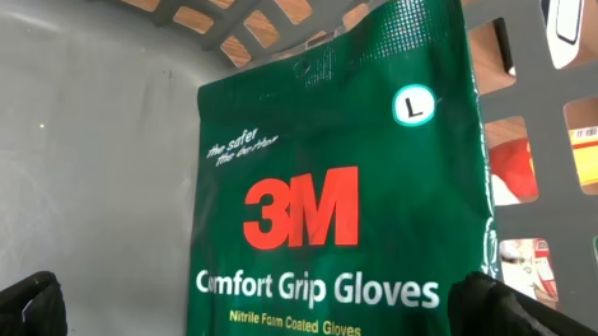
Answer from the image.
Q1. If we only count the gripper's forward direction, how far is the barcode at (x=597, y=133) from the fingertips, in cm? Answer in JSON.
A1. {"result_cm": 26.2}

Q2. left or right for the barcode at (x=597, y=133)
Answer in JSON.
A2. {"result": "right"}

